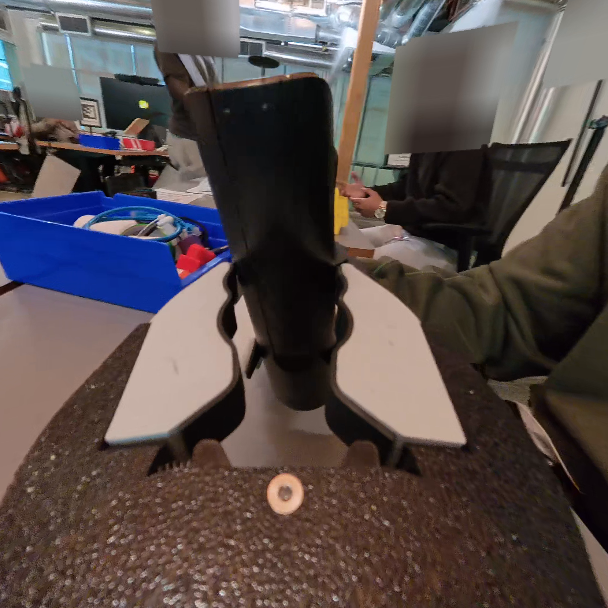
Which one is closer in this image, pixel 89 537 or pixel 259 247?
pixel 89 537

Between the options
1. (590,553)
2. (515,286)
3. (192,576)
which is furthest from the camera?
(515,286)

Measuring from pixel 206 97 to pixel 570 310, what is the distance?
383 mm

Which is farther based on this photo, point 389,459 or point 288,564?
point 389,459

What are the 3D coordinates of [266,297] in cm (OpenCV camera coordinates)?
(-1.6, -0.3, 12.1)

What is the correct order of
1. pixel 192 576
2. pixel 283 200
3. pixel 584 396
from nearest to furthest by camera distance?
1. pixel 192 576
2. pixel 283 200
3. pixel 584 396

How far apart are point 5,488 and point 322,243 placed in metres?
0.246

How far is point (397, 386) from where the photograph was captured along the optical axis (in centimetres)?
7.4

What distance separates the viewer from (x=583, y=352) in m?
0.277

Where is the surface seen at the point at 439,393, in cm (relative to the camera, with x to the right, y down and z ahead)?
(3.2, 2.1, 7.3)

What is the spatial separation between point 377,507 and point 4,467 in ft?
0.860

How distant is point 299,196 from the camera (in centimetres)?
9.1

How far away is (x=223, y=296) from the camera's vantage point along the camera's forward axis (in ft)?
0.331

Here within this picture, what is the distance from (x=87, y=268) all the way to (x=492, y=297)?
1.587ft

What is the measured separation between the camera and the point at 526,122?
10.590 ft

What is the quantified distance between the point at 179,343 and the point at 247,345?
0.093 m

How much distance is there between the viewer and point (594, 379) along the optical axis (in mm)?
268

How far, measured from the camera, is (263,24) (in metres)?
4.582

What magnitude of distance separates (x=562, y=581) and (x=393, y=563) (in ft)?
0.084

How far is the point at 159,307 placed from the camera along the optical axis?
36.1 cm

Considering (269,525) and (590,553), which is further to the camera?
(590,553)

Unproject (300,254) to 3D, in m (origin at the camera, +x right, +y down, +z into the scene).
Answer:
(-0.002, -0.018, 0.107)

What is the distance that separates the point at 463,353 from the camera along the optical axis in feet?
1.148
